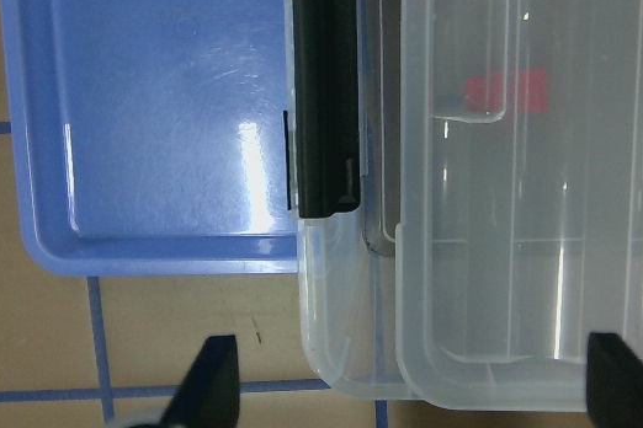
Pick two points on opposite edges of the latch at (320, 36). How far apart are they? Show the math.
Physical size ≈ 3.2 cm
Opposite edges: (293, 37), (356, 36)
Size in pixels = √((356 − 293)² + (37 − 36)²) = 63 px
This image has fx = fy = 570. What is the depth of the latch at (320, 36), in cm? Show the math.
Distance from the camera = focal length × physical size / size in pixels = 570 × 3.2 / 63 = 29.0 cm
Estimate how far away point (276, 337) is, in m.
0.49
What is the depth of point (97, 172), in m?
0.47
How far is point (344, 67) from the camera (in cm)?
29.4
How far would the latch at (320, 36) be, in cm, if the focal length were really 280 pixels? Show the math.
Distance from the camera = focal length × physical size / size in pixels = 280 × 3.2 / 63 = 14.2 cm
